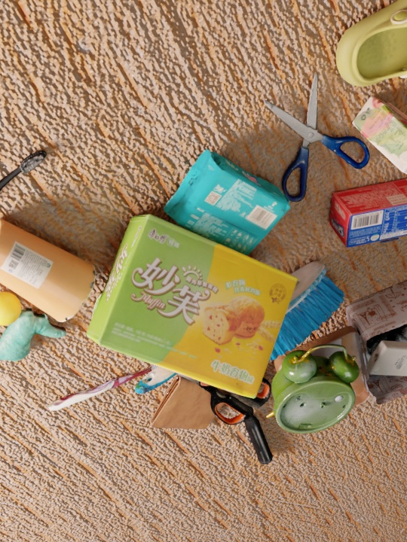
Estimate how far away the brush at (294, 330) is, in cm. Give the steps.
Opposite edges: (136, 393), (326, 267)
True size across the view ≈ 30.2 cm
Apparent size = √((326 − 136)² + (393 − 267)²) = 228 px
Focal length ≈ 690 px
Distance from the camera = focal length × true size / apparent size = 690 × 30.2 / 228 = 91.4 cm
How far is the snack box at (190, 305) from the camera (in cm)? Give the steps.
Opposite edges: (109, 272), (277, 336)
True size across the view ≈ 21.2 cm
Apparent size = √((277 − 109)² + (336 − 272)²) = 180 px
Distance from the camera = focal length × true size / apparent size = 690 × 21.2 / 180 = 81.3 cm
